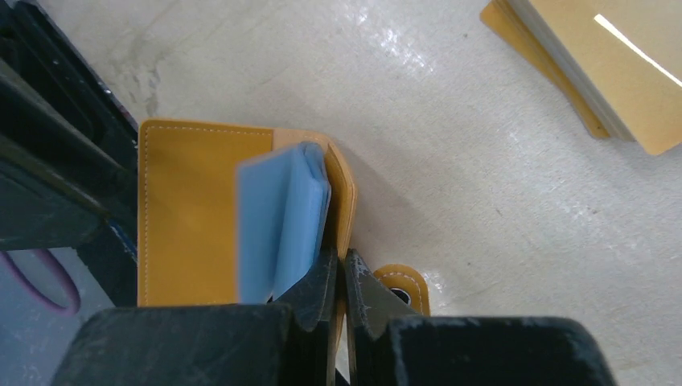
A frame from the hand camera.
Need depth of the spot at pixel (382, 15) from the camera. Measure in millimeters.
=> Approximately 183 millimeters.
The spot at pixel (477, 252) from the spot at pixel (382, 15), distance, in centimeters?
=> Approximately 13.4 centimeters.
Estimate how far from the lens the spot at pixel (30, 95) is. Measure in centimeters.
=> Approximately 11.8 centimeters.
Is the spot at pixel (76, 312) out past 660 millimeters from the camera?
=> No.
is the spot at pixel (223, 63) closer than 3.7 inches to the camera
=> No.
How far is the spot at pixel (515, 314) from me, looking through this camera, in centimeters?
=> Approximately 18.1 centimeters.
